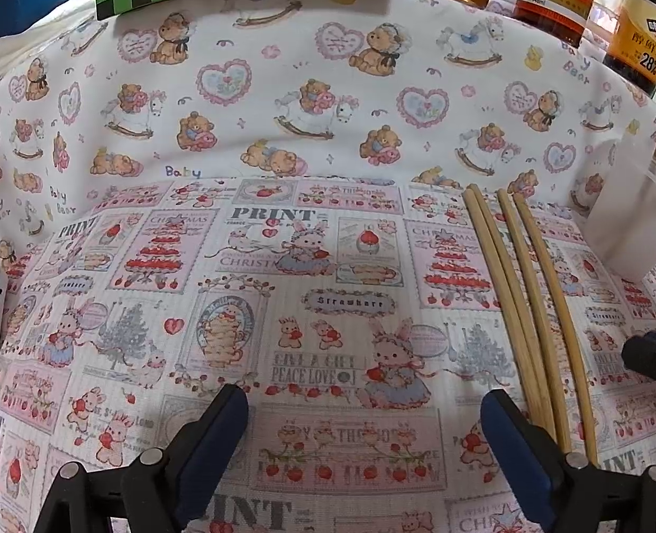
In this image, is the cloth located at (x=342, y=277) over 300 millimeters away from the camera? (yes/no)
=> No
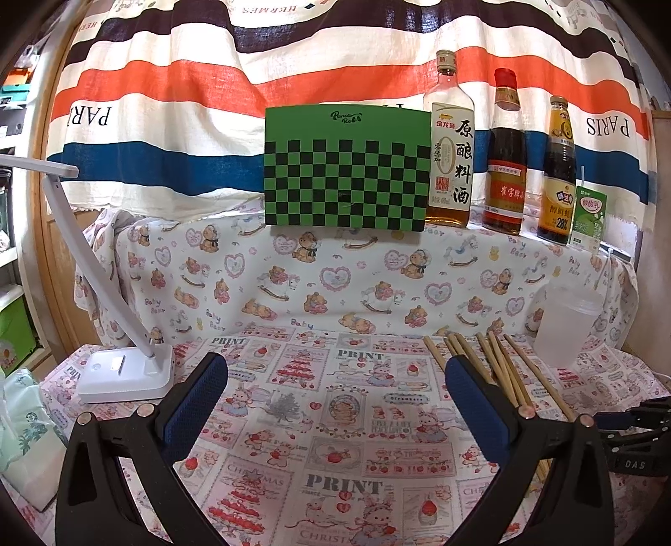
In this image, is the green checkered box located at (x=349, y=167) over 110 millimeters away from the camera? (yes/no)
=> Yes
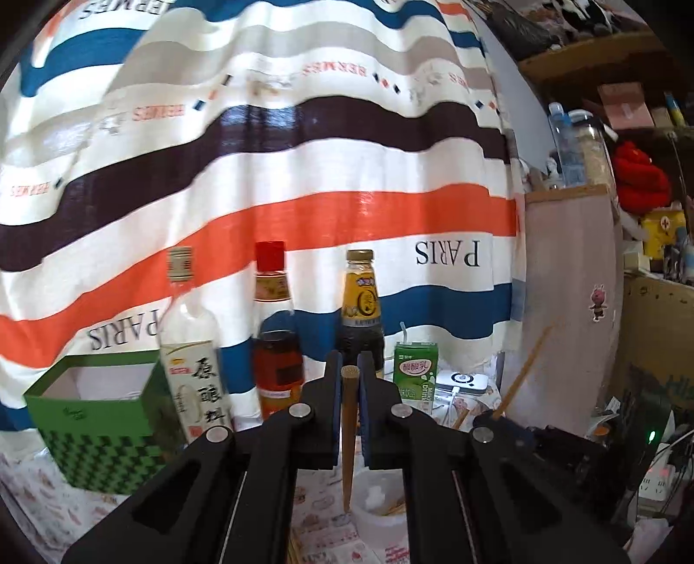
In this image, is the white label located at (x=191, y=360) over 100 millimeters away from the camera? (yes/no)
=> Yes
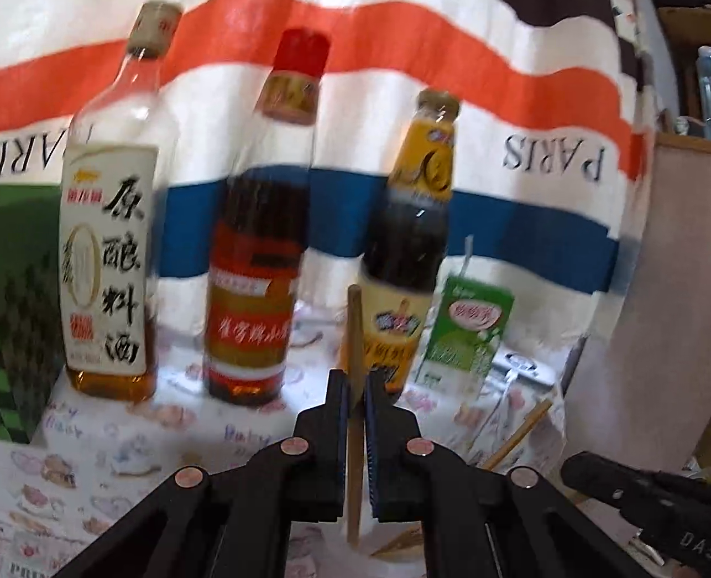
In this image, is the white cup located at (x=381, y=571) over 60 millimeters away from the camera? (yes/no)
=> Yes
